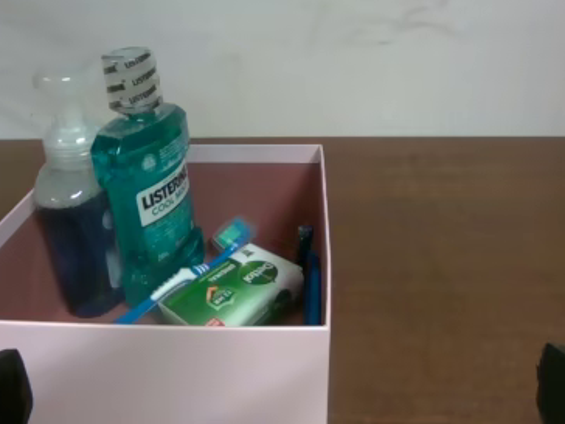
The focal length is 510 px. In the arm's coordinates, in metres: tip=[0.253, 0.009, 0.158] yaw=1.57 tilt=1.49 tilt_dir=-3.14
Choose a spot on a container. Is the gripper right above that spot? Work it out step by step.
Container: pixel (121, 382)
Where the gripper would land: below the picture
Offset right in the picture ≈ -0.075 m
Offset up in the picture ≈ 0.097 m
Picture right, in the arm's axes = (cos(yaw), sin(yaw)) = (cos(1.57), sin(1.57)) = (0.001, 1.000)
Picture up, in the arm's axes = (-sin(yaw), cos(yaw)) = (-1.000, 0.001)
Move = offset right × picture right + offset up × picture up = -0.075 × (0.001, 1.000) + 0.097 × (-1.000, 0.001) = (-0.097, -0.075) m
New position = tip + move = (0.253, 0.009) + (-0.097, -0.075) = (0.156, -0.066) m
Distance to move = √((-0.097)² + (-0.075)²) = 0.123 m
Lined up (within 0.02 m)? 0.123 ≥ 0.02, so no
